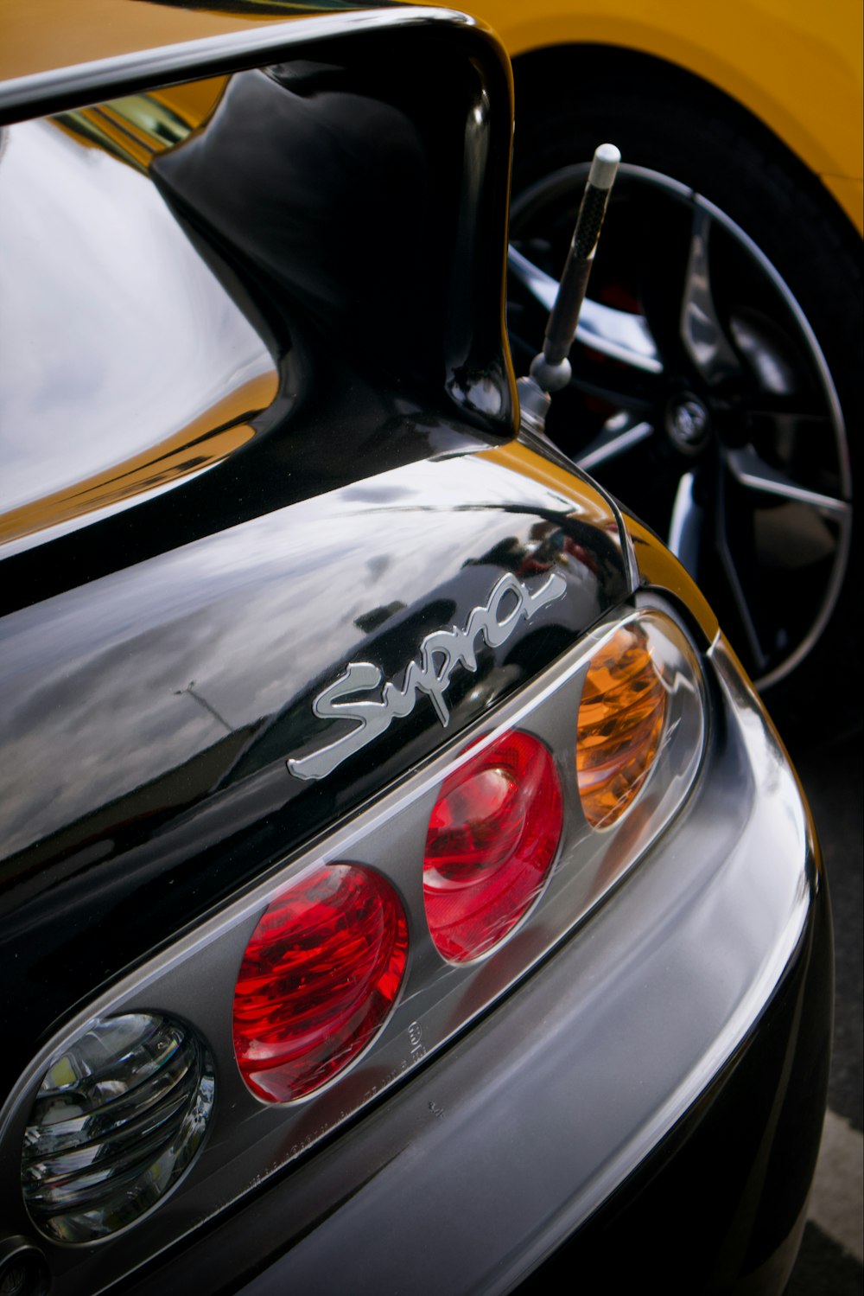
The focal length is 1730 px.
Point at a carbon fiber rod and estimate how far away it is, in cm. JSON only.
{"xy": [570, 292], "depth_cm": 98.9}
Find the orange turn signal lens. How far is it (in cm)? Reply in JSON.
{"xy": [618, 726], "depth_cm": 86.3}
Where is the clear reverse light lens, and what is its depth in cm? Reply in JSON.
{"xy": [114, 1125], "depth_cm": 72.5}
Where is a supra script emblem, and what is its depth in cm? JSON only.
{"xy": [417, 673], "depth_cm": 76.8}
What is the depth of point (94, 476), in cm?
85.2
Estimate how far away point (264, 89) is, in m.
0.994
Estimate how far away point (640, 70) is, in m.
1.373
